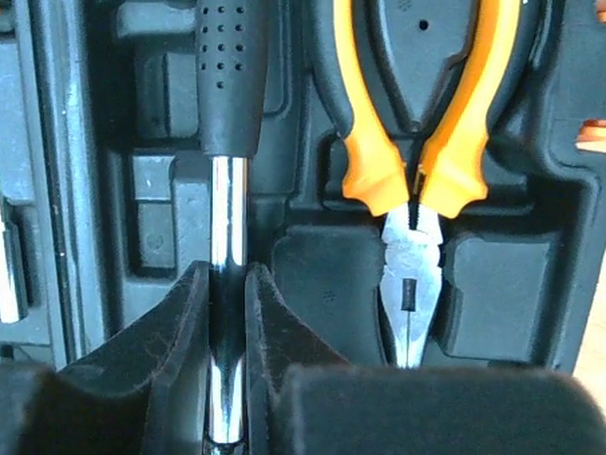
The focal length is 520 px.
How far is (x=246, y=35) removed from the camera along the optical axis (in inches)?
4.85

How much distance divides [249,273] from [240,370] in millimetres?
58

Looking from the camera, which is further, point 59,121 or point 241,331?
point 59,121

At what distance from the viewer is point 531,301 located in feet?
0.506

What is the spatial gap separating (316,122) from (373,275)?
0.049 meters

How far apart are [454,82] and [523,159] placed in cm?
2.9

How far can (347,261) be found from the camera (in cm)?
15.6

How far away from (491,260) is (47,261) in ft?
0.435

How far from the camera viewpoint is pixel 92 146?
0.146 meters

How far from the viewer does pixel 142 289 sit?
16.1cm

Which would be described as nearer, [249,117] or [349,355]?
[249,117]

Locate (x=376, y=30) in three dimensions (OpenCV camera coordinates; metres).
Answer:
(0.020, -0.054, 0.142)

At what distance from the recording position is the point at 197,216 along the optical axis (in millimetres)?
154

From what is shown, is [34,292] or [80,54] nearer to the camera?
[80,54]

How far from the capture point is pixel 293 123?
6.37 inches

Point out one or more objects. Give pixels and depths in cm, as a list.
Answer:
- hammer [233, 24]: 12.2 cm

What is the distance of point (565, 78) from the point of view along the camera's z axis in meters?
0.133

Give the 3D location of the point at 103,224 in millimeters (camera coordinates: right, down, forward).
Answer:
(-61, -1, 153)
